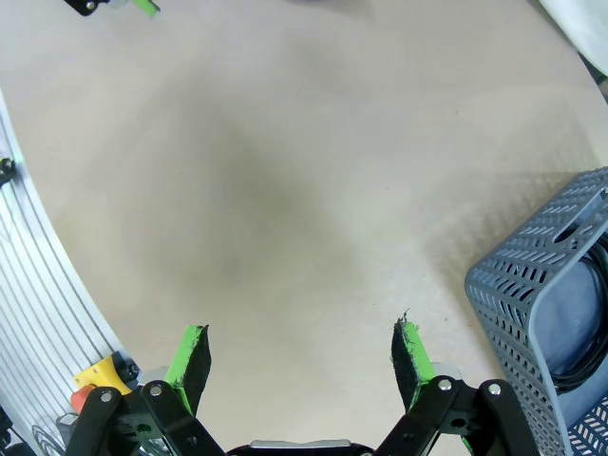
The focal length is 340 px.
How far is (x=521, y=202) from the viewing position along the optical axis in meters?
0.280

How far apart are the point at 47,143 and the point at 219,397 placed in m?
0.328

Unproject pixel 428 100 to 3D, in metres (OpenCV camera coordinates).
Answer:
(0.112, -0.121, 0.278)

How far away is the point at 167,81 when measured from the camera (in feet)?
0.939

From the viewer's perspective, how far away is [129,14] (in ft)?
0.927

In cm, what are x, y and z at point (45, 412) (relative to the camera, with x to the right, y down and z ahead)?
(-51.8, 35.5, 47.9)

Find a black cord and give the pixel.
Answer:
(574,380)

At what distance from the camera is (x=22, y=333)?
18.40 inches

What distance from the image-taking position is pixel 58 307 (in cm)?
46.3

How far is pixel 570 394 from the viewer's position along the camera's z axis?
285mm

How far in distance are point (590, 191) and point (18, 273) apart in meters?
0.797

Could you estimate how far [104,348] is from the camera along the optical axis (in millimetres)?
461

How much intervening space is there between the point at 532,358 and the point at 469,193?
158mm

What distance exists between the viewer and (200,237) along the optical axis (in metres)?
0.294

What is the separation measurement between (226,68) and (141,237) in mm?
175
